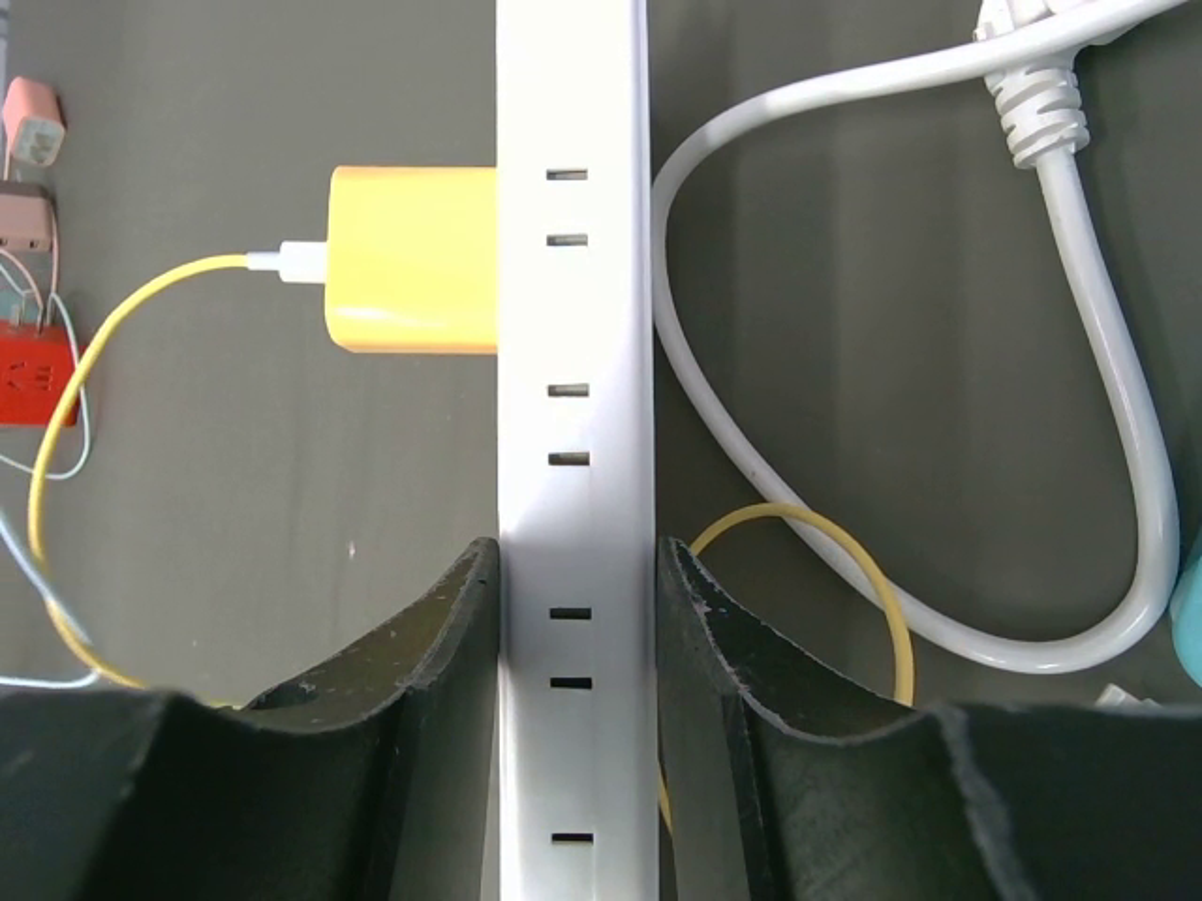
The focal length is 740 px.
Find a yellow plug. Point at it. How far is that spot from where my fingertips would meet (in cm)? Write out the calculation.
Where the fingertips would meet: pixel (582, 556), depth ≈ 14.9 cm
Yellow plug: pixel (410, 276), depth ≈ 16.3 cm
Ahead = object depth − fingertip depth = 16.3 − 14.9 = 1.4 cm
Right of the fingertips ≈ -3.9 cm
Down from the fingertips ≈ -6.0 cm
Distance = √(ahead² + right² + down²) = √(1.4² + (-3.9)² + (-6.0)²) = 7.3 cm
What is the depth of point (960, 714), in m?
0.034
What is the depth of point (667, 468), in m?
0.208
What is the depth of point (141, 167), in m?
0.451
